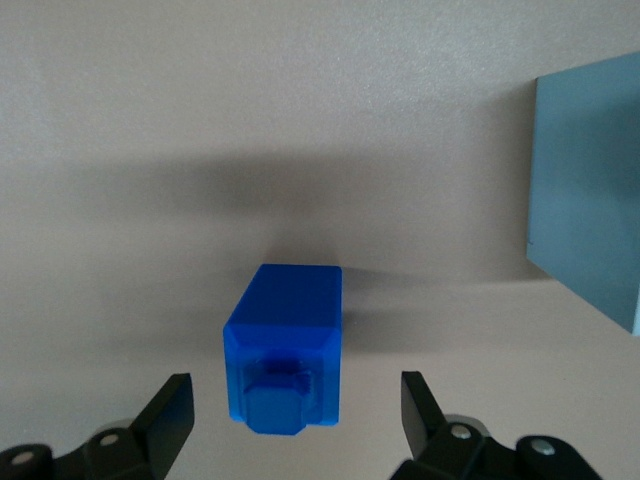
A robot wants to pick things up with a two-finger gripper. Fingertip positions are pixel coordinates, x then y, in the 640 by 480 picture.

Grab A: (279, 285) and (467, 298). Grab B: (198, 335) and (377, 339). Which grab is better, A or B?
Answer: B

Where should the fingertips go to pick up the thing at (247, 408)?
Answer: [[210, 350], [366, 356]]

